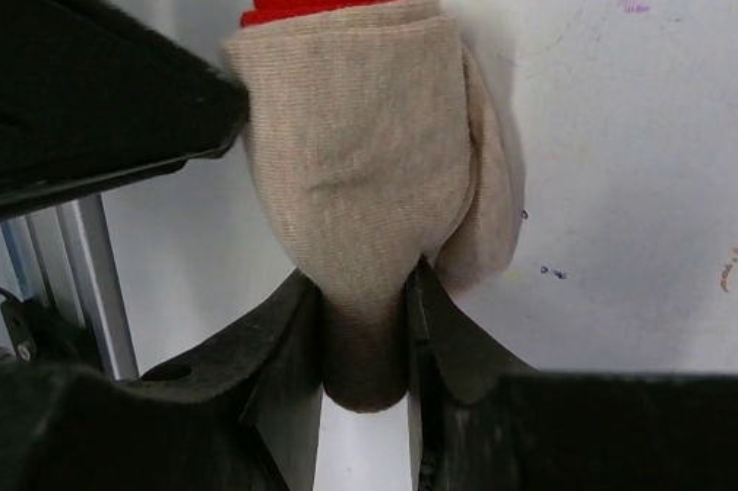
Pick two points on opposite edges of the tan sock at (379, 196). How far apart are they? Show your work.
Actual span ≈ 5.2 cm
Endpoints: (276, 231), (503, 155)
Apparent span = √((503 - 276)² + (231 - 155)²) = 239 px
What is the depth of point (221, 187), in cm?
18.9
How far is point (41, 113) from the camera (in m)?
0.09
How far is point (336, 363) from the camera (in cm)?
12.5
